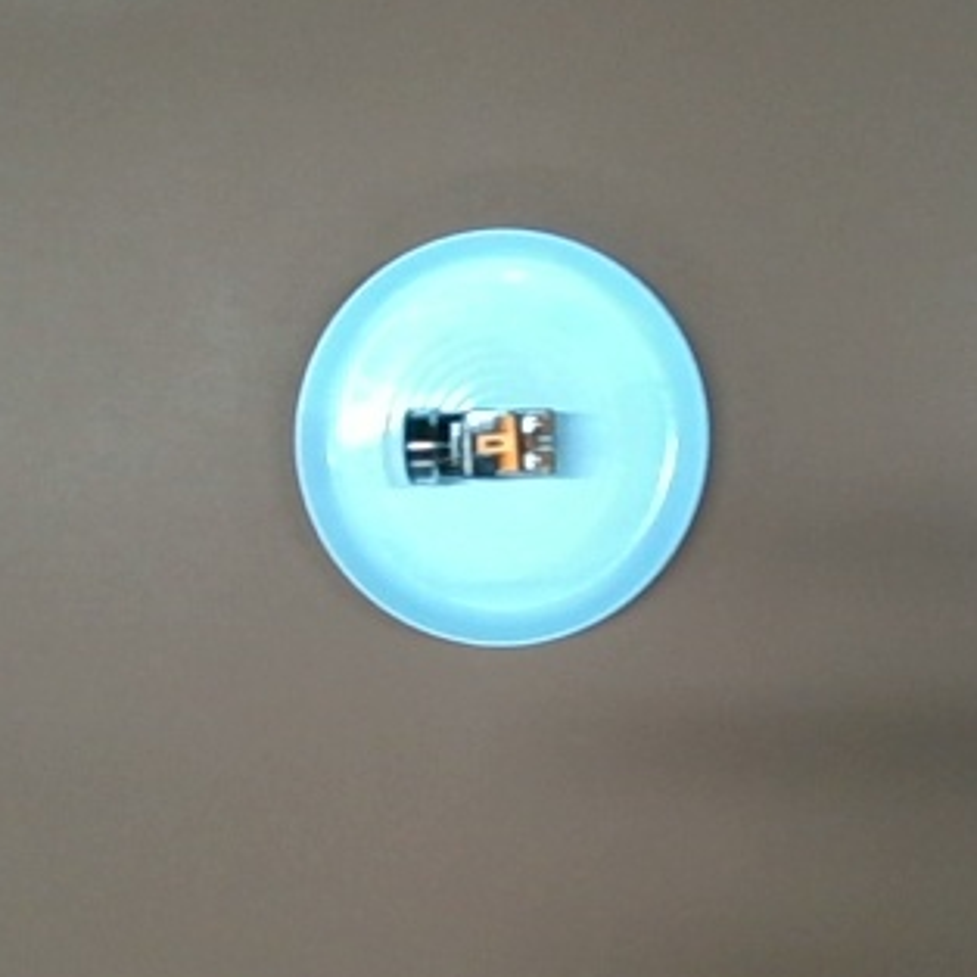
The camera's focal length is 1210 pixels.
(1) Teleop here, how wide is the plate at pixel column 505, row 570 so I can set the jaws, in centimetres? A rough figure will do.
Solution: 19 cm.
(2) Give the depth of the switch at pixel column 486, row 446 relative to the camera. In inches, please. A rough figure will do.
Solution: 21 in.
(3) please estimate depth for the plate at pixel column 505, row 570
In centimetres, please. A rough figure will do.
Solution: 57 cm.
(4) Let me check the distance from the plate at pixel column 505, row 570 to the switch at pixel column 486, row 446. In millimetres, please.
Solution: 63 mm.
